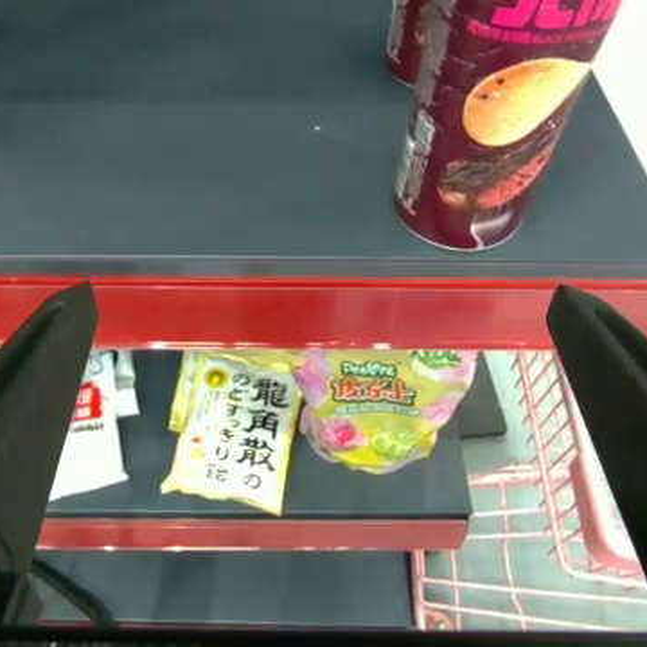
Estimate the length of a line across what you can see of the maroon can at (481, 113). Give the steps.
Real size: about 6.2 cm
Endpoints: (414, 100), (562, 130)
Size in pixels = sqrt((562 - 414)^2 + (130 - 100)^2) = 151 px
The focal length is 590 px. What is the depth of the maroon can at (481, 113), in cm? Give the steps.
Distance = focal length * real size / size in pixels = 590 * 6.2 / 151 = 24.2 cm
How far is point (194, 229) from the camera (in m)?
0.293
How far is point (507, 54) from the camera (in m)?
0.210
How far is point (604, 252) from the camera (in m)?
0.282
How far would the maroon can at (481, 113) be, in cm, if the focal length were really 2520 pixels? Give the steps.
Distance = focal length * real size / size in pixels = 2520 * 6.2 / 151 = 103.5 cm
